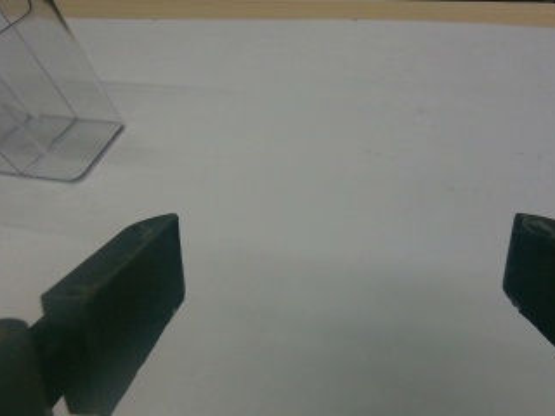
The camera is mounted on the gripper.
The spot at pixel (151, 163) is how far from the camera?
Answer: ~0.247 m.
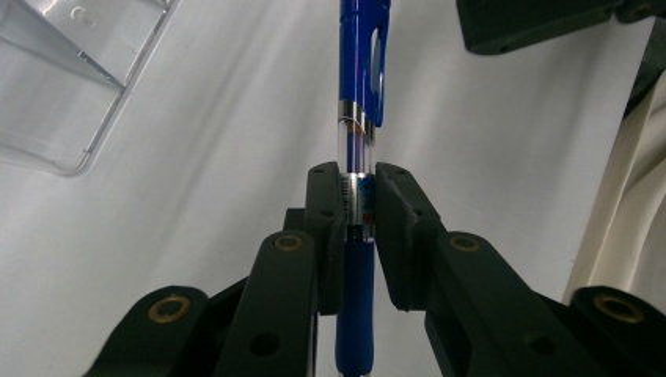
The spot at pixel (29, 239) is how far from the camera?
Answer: ~0.137 m.
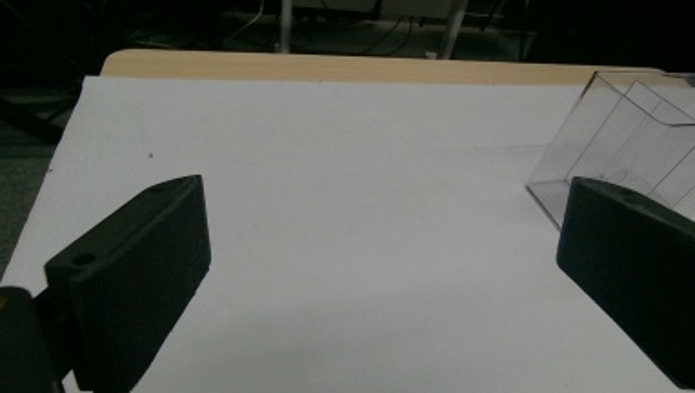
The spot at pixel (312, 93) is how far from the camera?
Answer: ~0.368 m.
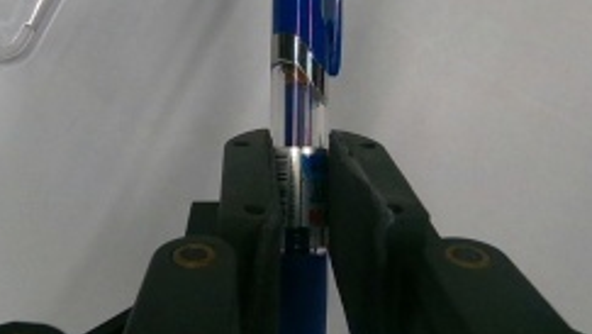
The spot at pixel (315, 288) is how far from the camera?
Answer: ~0.099 m.
